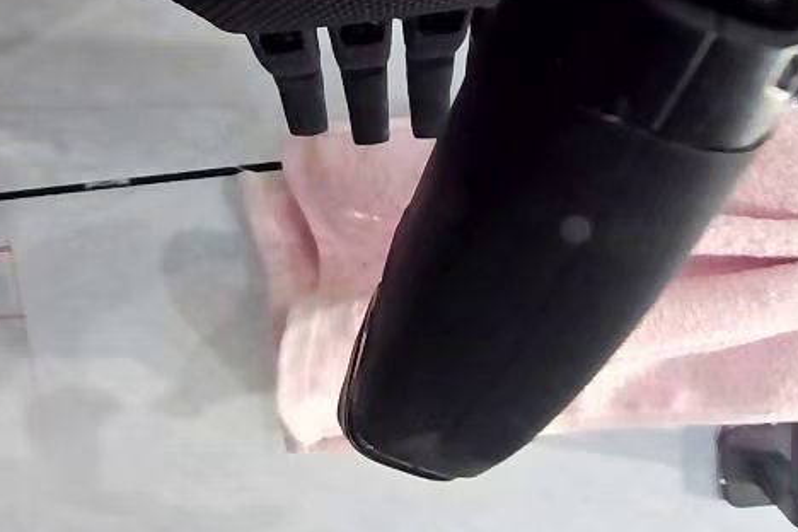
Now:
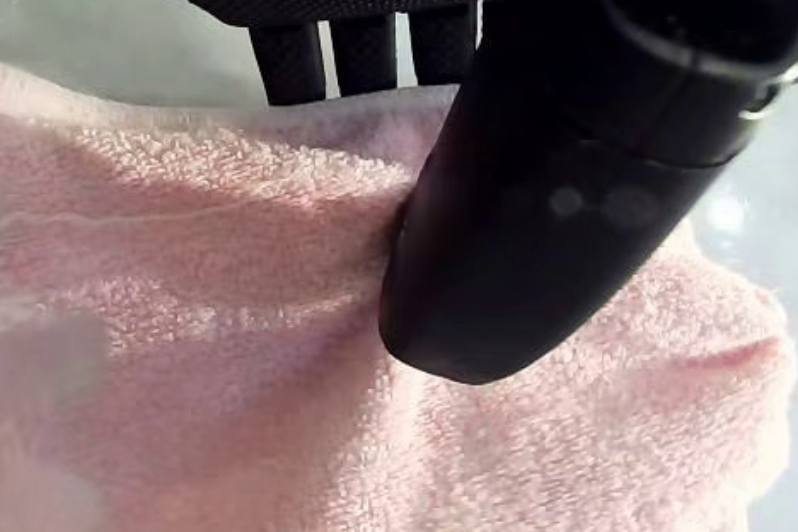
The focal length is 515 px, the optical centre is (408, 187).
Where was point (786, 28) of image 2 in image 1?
on the gripper
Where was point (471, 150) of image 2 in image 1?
on the gripper
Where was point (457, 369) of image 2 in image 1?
on the gripper
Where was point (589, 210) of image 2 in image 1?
on the gripper
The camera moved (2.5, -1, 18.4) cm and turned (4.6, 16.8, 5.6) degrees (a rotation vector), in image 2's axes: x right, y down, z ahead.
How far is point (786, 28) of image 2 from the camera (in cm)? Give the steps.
Match in image 1: it moves with the camera, so can't triangulate
Depth by eye ≈ 4.8 cm
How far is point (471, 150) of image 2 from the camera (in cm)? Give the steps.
Match in image 1: it moves with the camera, so can't triangulate
Depth by eye ≈ 6.8 cm
